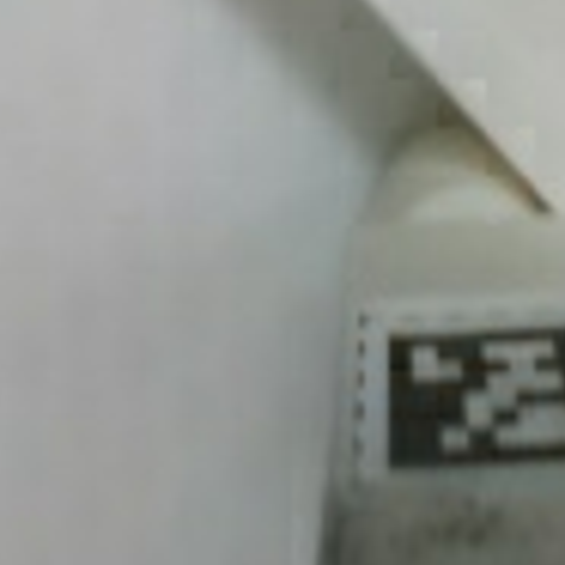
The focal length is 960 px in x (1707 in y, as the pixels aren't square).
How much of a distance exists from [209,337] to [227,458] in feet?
0.04

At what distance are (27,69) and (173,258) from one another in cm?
2.7

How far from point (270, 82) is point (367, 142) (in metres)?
0.02

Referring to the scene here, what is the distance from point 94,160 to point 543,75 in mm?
73

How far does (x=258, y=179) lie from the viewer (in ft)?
0.52

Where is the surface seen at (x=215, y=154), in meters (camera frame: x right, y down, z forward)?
(-0.011, -0.012, 0.158)

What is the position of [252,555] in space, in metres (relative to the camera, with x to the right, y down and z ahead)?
(-0.005, 0.026, 0.169)

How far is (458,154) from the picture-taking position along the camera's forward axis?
0.458ft

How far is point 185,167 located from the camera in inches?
6.26

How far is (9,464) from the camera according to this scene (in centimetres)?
17.0

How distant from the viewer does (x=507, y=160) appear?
0.429ft

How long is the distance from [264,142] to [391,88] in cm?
2.1

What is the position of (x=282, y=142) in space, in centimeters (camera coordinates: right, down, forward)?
(0.0, -1.3, 15.6)

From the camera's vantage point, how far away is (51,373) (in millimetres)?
167

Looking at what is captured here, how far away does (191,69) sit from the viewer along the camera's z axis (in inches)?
6.15

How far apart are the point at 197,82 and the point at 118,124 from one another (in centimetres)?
1.3

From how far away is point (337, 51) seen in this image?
6.03 inches

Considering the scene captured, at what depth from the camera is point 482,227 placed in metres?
0.13
